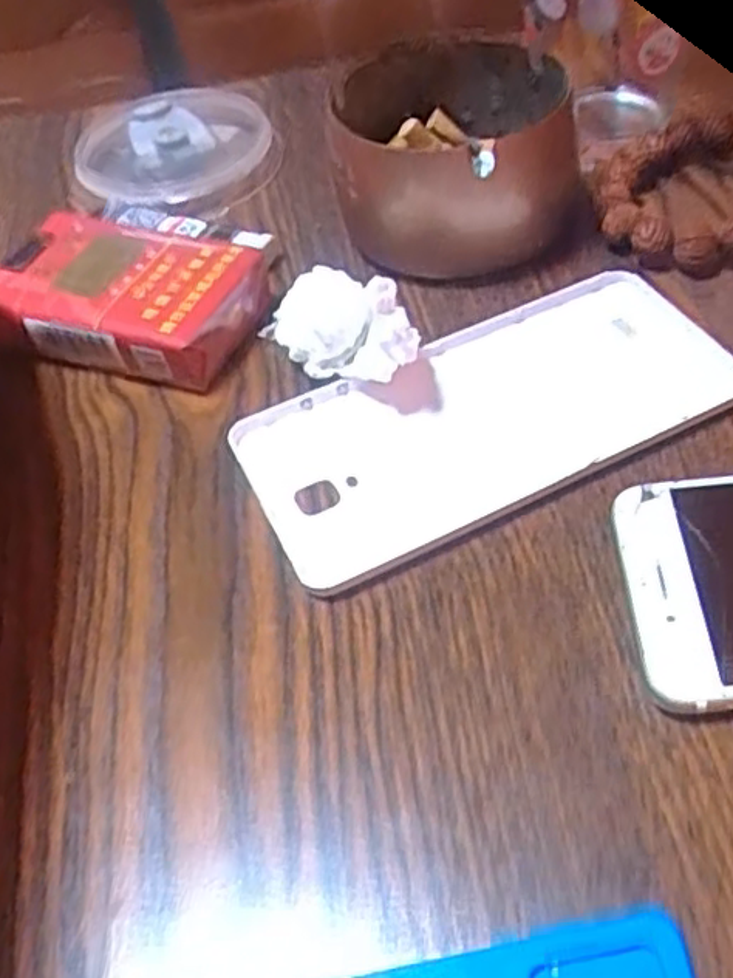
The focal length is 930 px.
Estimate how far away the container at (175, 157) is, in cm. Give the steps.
Edge pixels: (72, 154), (280, 154)
Physical size ≈ 8.8 cm
Size in pixels = 280 - 72 = 208 px
Distance from the camera = focal length · physical size / size in pixels = 930 · 8.8 / 208 = 39.3 cm
